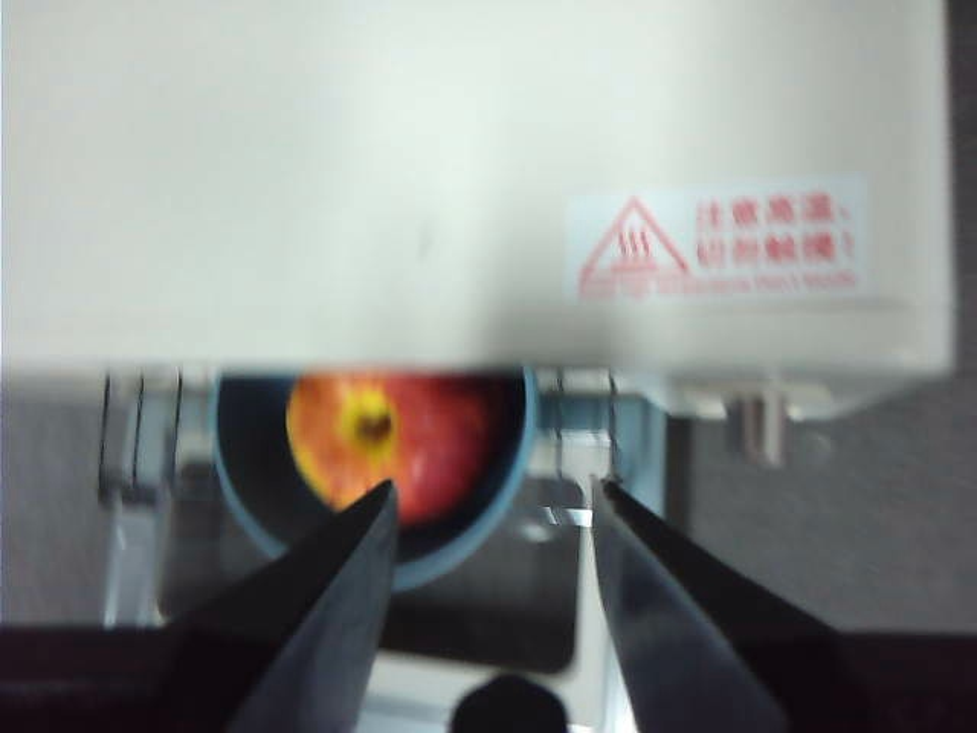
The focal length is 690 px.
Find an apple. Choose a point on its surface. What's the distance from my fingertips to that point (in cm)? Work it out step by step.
Where the fingertips would meet: at (500, 497), depth ≈ 13.4 cm
Apple: at (422, 431), depth ≈ 21.0 cm
Forward = object depth - fingertip depth = 21.0 - 13.4 = 7.6 cm
Right of the fingertips ≈ -2.4 cm
Down from the fingertips ≈ -0.5 cm
Distance = sqrt(forward^2 + right^2 + down^2) = sqrt(7.6^2 + (-2.4)^2 + (-0.5)^2) = 8.0 cm
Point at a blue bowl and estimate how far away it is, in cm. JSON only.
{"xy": [269, 497], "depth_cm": 23.4}
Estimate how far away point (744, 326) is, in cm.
12.7
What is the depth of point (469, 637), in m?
0.340
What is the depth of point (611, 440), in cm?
31.3
